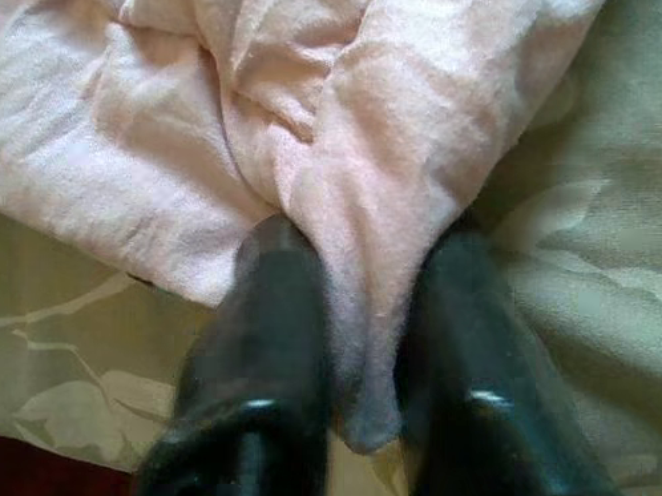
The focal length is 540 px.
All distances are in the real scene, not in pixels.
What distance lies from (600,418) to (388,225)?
0.194 feet

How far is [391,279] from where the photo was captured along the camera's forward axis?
0.068 m

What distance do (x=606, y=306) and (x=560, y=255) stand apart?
0.038 ft

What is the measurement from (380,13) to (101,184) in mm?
65

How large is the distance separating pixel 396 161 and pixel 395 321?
2.1 cm

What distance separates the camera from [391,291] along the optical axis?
68mm

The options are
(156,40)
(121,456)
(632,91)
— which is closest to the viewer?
(632,91)

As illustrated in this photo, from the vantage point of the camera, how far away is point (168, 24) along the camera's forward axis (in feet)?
0.333

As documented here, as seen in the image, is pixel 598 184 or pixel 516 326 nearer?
pixel 516 326

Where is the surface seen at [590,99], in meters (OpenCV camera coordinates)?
(0.042, -0.024, 0.085)

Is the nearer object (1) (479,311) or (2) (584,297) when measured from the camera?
(1) (479,311)

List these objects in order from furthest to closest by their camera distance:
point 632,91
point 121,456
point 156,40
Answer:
1. point 121,456
2. point 156,40
3. point 632,91

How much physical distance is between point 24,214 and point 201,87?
49mm

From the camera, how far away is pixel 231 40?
9.0 cm

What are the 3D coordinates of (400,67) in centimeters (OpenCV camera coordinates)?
(0.9, -2.4, 6.9)

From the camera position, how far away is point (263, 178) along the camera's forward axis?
92 mm

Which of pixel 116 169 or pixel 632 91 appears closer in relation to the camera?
pixel 632 91

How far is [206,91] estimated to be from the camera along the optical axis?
0.332ft

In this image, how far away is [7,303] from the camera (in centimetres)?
20.7

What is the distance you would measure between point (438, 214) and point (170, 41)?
6.8cm

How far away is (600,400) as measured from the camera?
93mm

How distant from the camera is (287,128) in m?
0.091

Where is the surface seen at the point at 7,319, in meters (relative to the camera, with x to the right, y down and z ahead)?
(-0.127, 0.028, 0.210)
